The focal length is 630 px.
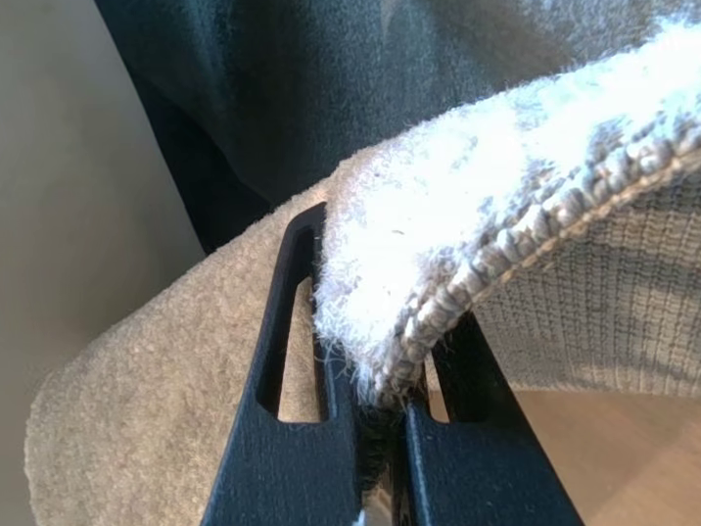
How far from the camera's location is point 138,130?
0.815 ft

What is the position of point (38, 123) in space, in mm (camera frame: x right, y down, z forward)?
(-103, -46, 200)

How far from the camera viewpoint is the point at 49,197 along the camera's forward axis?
0.710 ft

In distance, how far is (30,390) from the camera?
0.26 m

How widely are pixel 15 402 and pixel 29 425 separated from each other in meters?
0.01

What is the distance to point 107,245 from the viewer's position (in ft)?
0.82

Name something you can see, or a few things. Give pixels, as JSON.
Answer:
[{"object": "rug", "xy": [558, 186]}]

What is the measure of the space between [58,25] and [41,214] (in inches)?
2.55

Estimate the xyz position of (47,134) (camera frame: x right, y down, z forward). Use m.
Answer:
(-0.102, -0.043, 0.205)

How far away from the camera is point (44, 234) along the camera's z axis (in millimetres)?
223

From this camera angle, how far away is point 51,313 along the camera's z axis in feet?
0.81

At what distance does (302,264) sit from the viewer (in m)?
0.12

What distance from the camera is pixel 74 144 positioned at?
217 mm
